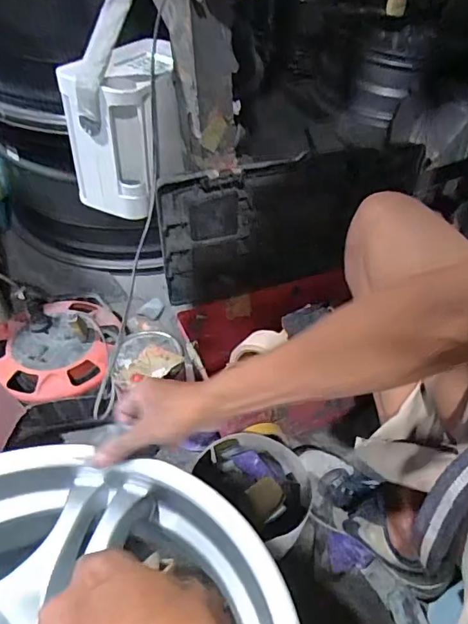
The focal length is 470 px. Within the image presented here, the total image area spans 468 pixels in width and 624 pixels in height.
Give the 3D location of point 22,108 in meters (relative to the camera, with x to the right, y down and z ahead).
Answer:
(-0.305, -0.298, 0.800)

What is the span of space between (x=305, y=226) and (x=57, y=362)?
426 mm

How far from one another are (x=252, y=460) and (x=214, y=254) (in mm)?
303

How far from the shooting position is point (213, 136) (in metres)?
0.637

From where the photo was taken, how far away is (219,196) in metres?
0.639

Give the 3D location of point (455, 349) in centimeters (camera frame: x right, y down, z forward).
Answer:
(17.5, 3.1, 34.9)

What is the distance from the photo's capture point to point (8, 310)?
2.761 ft

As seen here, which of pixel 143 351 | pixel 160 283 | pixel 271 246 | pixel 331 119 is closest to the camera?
pixel 143 351

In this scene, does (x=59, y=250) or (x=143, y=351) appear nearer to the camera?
(x=143, y=351)

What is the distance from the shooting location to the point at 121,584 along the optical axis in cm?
20.3

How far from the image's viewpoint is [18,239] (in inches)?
40.29

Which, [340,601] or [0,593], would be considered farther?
[340,601]

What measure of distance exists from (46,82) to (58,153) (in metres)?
0.112

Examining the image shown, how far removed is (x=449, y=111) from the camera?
3.588 ft

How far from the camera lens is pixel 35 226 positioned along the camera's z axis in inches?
39.93

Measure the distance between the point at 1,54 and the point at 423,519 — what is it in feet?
2.723

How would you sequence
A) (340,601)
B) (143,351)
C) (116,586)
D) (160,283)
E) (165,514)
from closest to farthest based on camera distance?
1. (116,586)
2. (165,514)
3. (340,601)
4. (143,351)
5. (160,283)

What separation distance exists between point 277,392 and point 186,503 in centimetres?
16.0

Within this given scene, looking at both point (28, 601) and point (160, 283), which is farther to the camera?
point (160, 283)

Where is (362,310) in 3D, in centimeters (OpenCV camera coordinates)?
(11.0, 0.1, 38.9)

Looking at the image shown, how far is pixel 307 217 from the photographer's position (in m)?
0.753

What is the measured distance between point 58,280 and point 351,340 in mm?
745

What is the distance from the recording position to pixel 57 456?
50.2cm
